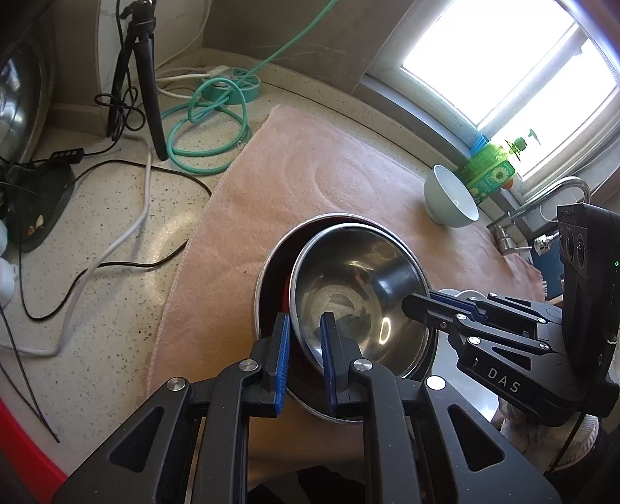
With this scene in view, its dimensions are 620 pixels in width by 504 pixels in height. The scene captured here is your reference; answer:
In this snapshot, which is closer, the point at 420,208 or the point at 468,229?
the point at 420,208

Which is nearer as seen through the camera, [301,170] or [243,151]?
[243,151]

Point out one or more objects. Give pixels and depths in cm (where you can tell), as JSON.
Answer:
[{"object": "counter", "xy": [97, 239]}, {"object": "steel bowl", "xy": [359, 299], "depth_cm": 17.9}]

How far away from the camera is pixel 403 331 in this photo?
0.523 ft

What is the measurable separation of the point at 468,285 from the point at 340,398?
0.343 m

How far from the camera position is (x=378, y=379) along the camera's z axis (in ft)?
0.226

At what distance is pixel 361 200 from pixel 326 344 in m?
0.224

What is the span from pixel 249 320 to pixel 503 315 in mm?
193

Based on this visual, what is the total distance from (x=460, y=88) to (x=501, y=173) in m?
0.267

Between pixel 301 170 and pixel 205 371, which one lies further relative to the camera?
pixel 301 170

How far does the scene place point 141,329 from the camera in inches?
6.49

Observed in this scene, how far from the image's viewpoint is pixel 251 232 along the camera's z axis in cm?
21.0

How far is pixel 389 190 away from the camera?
31.6cm

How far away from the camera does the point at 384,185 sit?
31.6 centimetres

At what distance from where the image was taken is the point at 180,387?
2.44 inches

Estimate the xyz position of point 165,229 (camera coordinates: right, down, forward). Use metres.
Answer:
(-0.142, -0.028, 0.210)

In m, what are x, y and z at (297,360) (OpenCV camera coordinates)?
(-0.004, 0.053, 0.115)

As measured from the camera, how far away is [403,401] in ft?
0.208
